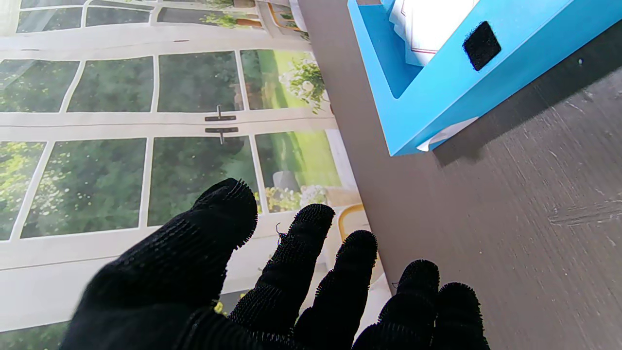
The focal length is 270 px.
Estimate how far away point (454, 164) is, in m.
0.296
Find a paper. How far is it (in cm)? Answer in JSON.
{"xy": [452, 129], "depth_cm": 27.0}
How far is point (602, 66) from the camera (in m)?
0.161
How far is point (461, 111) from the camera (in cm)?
22.9
